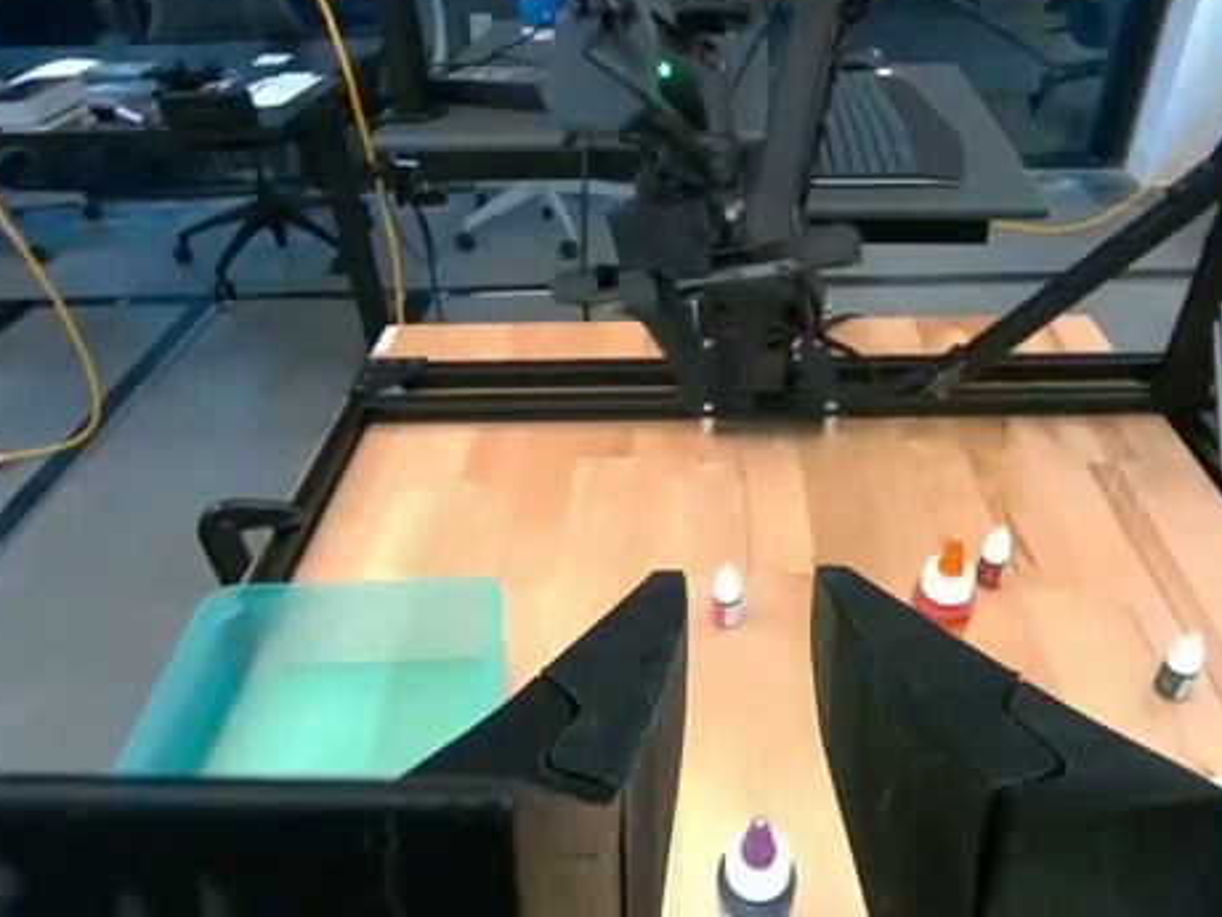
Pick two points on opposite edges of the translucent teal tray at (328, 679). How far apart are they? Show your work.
Actual size ≈ 19.4 cm
Edges: (160, 679), (506, 679)
Size in pixels = 506 − 160 = 346 px
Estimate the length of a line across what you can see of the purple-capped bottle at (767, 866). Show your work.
Actual size ≈ 3.0 cm
Edges: (721, 866), (792, 866)
Size in pixels = 792 − 721 = 71 px
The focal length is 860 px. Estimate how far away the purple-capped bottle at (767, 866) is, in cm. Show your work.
Distance = focal length × actual size ÷ size in pixels = 860 × 3.0 ÷ 71 = 36.3 cm
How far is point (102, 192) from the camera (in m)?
3.43
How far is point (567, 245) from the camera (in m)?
3.04
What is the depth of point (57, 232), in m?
3.34
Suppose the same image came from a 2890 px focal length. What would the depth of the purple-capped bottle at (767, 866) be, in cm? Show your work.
Distance = focal length × actual size ÷ size in pixels = 2890 × 3.0 ÷ 71 = 122.1 cm
